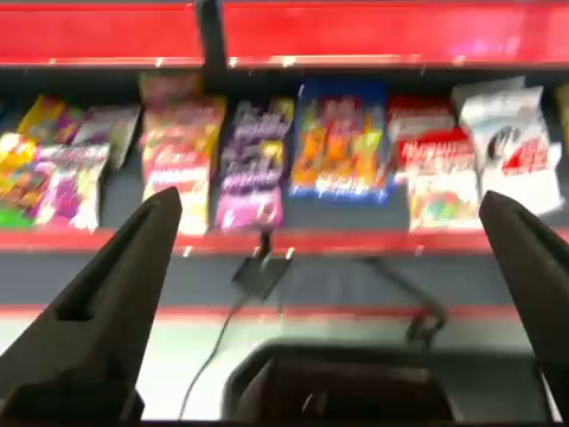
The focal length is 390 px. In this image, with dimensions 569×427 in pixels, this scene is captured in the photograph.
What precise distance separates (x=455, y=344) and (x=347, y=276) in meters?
0.355

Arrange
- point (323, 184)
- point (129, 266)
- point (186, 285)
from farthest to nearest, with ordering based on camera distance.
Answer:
point (186, 285) → point (323, 184) → point (129, 266)

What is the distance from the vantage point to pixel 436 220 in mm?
620

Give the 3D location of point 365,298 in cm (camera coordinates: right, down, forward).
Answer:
(21.2, 22.1, 99.4)

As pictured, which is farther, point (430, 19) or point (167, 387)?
point (167, 387)

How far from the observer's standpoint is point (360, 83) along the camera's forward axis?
0.702 metres

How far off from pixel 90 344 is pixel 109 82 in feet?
2.569

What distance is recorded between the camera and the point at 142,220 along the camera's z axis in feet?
0.347

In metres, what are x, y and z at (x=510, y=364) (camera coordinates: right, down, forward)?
(0.477, 0.319, 0.784)

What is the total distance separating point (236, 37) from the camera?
0.269m

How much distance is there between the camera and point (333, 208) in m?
0.638

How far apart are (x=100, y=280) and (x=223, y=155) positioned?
2.001 ft

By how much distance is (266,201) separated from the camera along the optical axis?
0.636m

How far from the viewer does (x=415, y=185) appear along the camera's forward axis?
2.059 ft

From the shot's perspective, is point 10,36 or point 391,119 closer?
point 10,36

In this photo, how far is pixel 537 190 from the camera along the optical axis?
2.024 feet

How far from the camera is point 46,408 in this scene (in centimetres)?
6.2

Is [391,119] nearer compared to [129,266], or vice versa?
[129,266]

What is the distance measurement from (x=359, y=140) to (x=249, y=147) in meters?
0.191

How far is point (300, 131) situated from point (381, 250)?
0.811 feet

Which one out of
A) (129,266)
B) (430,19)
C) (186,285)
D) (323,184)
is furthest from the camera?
(186,285)

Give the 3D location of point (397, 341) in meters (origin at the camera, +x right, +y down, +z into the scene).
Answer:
(0.305, 0.344, 1.022)

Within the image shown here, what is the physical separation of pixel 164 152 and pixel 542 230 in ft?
2.061
